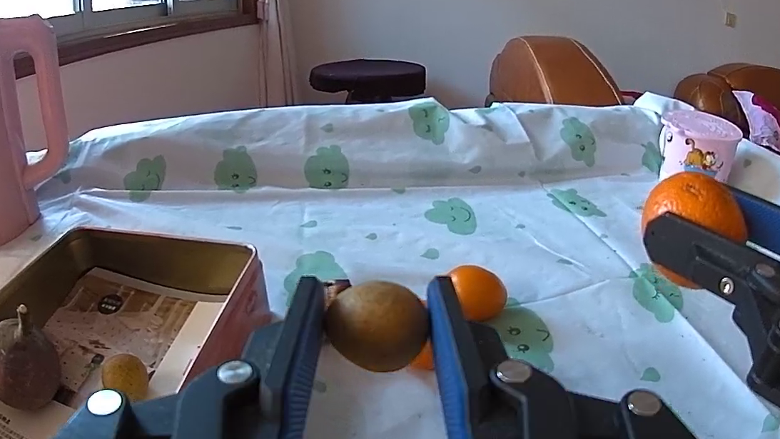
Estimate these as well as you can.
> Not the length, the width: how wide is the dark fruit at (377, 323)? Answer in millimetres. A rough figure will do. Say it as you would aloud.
Twenty-seven millimetres
